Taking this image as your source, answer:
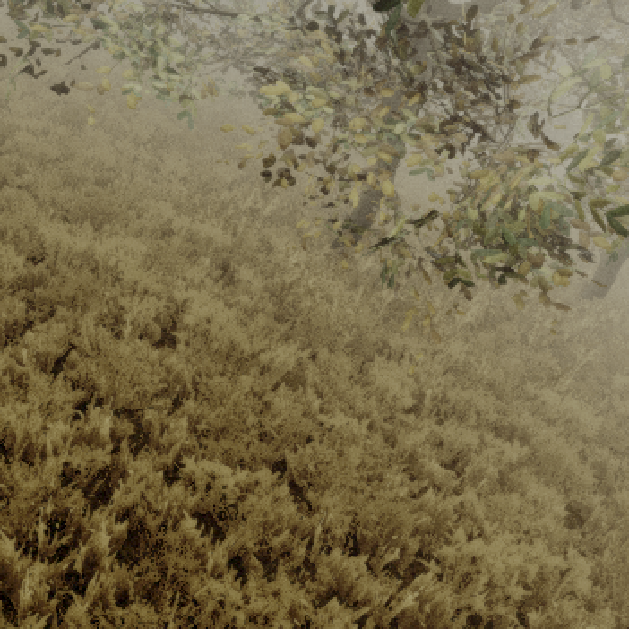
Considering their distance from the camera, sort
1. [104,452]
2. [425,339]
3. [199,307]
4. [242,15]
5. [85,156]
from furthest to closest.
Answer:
[85,156], [425,339], [242,15], [199,307], [104,452]

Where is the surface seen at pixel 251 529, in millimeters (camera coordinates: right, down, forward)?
(-514, 1570, 4602)

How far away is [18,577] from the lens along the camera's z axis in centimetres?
359

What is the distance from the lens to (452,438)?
6.60m

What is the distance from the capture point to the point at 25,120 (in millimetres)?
9663

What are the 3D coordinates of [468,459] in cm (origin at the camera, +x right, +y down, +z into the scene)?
(155, 146, 682)

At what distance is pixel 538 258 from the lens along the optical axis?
234 inches

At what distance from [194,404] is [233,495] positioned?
4.10ft

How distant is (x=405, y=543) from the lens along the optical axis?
525 centimetres

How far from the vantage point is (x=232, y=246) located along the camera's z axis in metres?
8.34

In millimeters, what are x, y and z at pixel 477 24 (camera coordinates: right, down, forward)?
(2441, -4426, 8649)

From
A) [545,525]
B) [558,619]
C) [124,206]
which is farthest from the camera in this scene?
[124,206]

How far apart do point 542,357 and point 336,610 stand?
18.6ft

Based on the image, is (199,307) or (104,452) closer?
(104,452)

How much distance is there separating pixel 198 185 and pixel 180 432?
21.8ft

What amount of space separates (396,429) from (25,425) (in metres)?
3.79

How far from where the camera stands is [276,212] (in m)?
10.9

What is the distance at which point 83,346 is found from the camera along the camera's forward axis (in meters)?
5.16

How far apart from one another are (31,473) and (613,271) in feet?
39.1

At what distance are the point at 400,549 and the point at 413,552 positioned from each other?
0.16m

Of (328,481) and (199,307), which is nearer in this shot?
(328,481)

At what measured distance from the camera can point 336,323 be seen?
729 centimetres

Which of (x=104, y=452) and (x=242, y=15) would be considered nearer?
(x=104, y=452)
